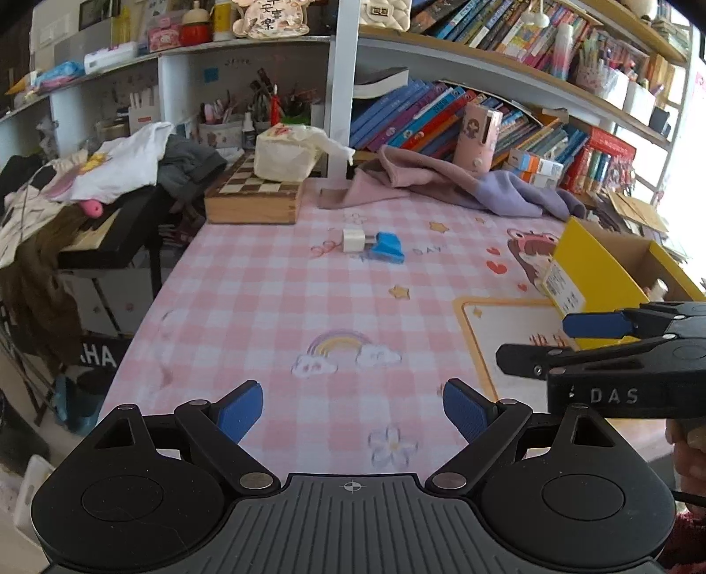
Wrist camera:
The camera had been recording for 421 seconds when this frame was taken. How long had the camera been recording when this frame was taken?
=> 421 seconds
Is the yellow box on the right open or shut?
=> Open
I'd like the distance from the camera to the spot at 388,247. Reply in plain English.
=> 43.8 cm, roughly.
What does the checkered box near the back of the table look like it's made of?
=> It looks like it's made of wood.
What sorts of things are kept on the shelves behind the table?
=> Books, pens, containers and small figures
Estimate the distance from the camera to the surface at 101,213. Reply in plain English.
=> 44.8 cm or so.
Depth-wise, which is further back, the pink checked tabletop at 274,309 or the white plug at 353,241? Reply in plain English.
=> The white plug lies farther out.
